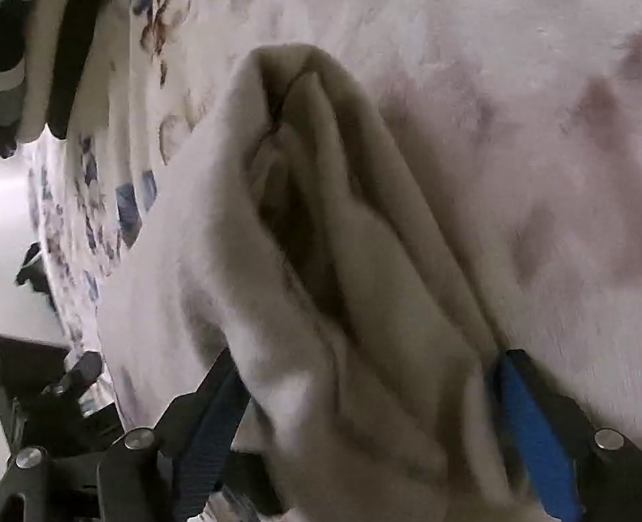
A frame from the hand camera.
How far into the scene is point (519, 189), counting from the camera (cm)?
Approximately 9.9 cm.
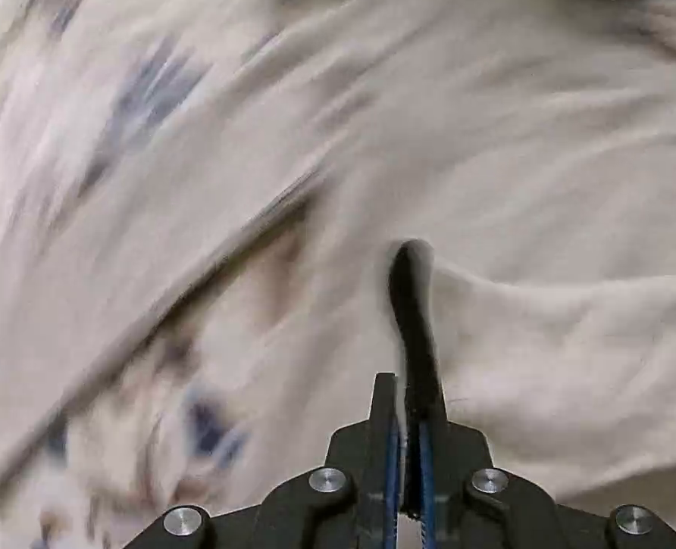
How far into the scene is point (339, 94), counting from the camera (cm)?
Approximately 16.5 cm.
